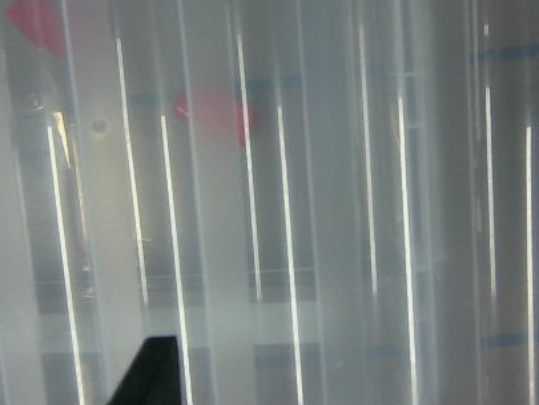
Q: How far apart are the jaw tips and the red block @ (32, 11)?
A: 263 millimetres from the fingertips.
